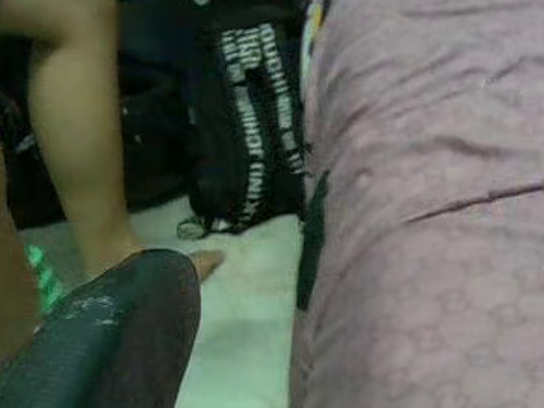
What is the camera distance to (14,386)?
0.062m

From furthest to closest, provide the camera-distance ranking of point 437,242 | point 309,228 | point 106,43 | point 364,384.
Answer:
point 106,43
point 309,228
point 437,242
point 364,384

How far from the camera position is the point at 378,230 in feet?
1.081

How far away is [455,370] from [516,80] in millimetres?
254

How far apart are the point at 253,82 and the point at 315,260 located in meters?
0.707

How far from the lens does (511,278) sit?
0.797 ft

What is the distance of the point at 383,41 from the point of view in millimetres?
546

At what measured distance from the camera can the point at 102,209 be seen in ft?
2.790

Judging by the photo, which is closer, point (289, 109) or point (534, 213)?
point (534, 213)

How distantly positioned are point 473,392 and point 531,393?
0.020 m

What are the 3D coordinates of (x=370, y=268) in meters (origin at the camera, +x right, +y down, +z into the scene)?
(0.050, 0.033, 0.307)

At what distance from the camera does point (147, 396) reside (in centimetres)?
7.9

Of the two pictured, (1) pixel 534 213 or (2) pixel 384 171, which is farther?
(2) pixel 384 171

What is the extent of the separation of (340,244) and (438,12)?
0.322 m

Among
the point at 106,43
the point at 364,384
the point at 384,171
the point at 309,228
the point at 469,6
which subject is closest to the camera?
the point at 364,384

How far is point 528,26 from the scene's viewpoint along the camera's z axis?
48.4cm

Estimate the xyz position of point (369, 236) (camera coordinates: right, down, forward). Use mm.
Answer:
(54, 18, 333)

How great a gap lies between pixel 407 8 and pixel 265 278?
1.676ft

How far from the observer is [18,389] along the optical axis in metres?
0.062

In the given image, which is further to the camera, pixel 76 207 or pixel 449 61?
pixel 76 207

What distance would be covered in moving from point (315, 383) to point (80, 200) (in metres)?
0.601

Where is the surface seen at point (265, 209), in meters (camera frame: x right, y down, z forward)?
(-0.010, 0.010, 1.090)

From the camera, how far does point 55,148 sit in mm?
808
